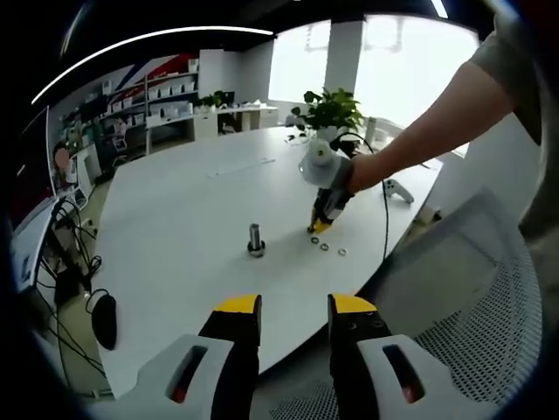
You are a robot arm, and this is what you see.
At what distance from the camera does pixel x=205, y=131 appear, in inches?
About 99.1 in

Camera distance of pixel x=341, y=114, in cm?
About 90.1 cm

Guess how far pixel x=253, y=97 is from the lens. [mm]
About 4065 mm

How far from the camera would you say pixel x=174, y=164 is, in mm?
About 706 mm

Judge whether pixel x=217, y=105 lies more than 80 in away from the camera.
Yes

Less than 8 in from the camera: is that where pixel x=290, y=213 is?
No

